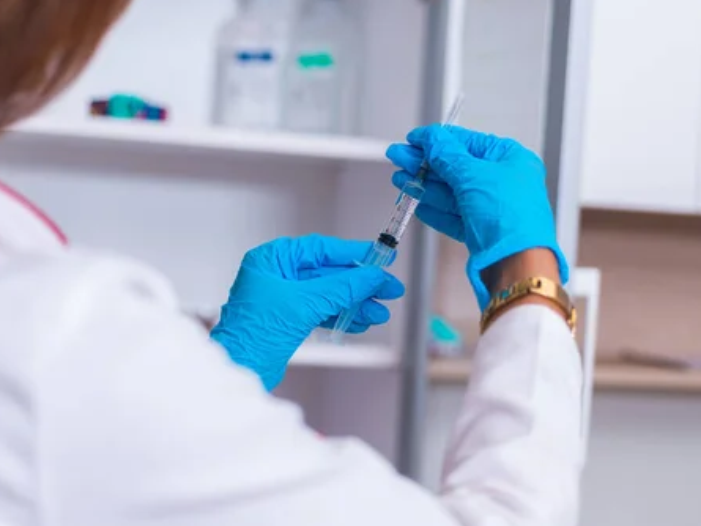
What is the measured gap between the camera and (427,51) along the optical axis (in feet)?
4.83

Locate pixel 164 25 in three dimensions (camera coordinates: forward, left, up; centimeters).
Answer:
(173, 30, 39)

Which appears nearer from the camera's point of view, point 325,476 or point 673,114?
point 325,476

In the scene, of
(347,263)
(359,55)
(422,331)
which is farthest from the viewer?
(359,55)

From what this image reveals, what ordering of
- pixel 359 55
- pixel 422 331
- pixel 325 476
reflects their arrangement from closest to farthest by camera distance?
pixel 325 476 < pixel 422 331 < pixel 359 55

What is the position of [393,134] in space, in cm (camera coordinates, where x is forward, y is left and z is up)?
(156, -6, 19)

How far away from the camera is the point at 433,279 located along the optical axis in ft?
4.80

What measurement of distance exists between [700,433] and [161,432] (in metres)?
1.66

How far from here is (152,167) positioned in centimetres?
172

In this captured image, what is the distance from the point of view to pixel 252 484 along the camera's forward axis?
1.69ft

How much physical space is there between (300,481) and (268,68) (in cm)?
119

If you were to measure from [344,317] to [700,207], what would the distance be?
710 mm

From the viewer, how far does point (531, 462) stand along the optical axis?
677mm

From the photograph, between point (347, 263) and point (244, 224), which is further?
point (244, 224)

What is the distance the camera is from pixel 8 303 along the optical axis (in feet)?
1.62

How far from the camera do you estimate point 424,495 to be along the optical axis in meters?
0.59

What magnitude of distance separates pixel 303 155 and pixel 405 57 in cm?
24

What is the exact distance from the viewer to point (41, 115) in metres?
1.38

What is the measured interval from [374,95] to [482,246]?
0.80m

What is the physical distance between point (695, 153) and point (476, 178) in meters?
0.71

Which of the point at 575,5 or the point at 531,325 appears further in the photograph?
the point at 575,5

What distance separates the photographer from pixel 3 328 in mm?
486

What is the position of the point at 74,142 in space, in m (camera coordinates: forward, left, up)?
(1.59, 0.41, 0.18)
